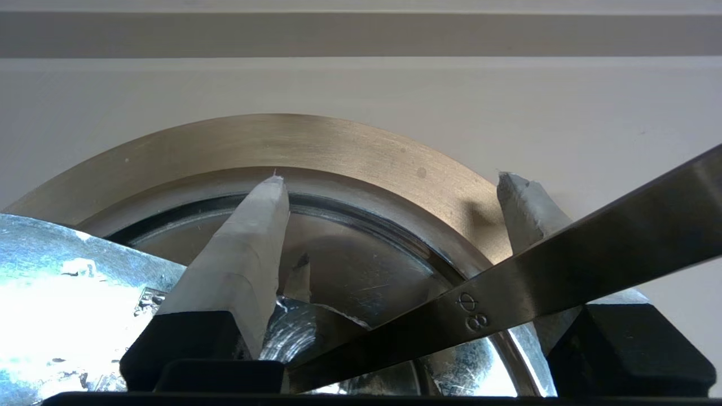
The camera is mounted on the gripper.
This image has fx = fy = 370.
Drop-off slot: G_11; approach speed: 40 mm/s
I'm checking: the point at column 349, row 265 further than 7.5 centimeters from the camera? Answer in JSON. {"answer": true}
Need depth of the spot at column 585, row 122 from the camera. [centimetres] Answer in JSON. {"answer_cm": 19.5}
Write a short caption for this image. Gripper reaching over a round metal object
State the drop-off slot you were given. The drop-off slot is G_11.
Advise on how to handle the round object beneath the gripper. Grip it firmly by its rim, since the smooth metal could slip.
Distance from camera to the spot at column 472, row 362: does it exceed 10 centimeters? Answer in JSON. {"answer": true}
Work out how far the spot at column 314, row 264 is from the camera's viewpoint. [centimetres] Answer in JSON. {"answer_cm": 15.8}
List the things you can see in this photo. A round metal object with a wide rim, a flat metal strip, shiny metal pieces, and two pale gripper fingers with black bases on a light surface.
